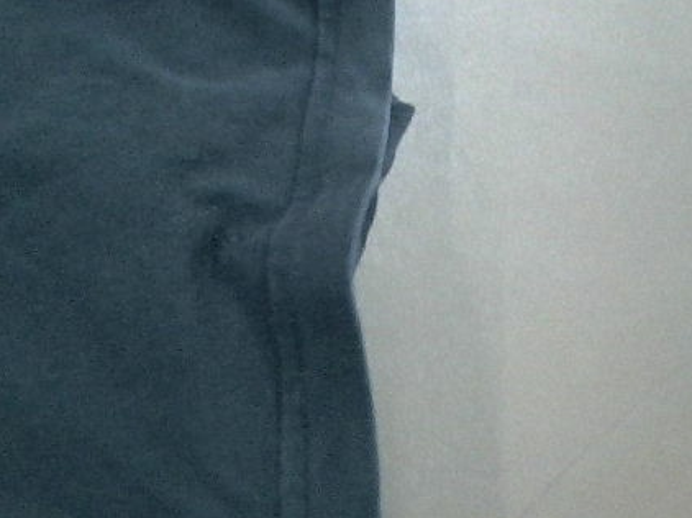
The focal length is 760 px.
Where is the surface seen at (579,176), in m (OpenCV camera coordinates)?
(0.076, -0.027, 0.250)

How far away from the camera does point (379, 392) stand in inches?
8.21

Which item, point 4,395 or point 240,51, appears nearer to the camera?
point 4,395

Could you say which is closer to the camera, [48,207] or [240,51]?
[48,207]

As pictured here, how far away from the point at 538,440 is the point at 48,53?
171mm

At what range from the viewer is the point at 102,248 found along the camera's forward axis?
0.602 ft

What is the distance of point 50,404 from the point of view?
171 millimetres

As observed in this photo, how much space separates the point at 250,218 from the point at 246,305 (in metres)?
0.023

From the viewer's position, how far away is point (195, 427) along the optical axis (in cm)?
17.6

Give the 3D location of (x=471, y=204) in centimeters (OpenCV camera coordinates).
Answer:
(3.8, -1.7, 23.5)

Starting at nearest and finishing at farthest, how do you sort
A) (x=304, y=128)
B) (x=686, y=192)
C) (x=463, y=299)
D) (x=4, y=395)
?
(x=4, y=395), (x=304, y=128), (x=463, y=299), (x=686, y=192)

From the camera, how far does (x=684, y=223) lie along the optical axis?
25.6 cm

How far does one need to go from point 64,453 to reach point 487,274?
128 millimetres

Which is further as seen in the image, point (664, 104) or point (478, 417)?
point (664, 104)

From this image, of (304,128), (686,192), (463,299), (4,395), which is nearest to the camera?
(4,395)

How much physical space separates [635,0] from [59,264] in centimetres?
22.2

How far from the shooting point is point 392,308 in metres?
0.217

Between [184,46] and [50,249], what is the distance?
6.7 cm

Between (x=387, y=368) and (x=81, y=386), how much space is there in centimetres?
8.2

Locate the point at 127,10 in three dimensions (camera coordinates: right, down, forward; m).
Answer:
(-0.060, -0.068, 0.206)

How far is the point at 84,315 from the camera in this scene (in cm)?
17.9

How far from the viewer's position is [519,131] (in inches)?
9.77

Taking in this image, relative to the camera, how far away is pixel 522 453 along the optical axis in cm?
21.6
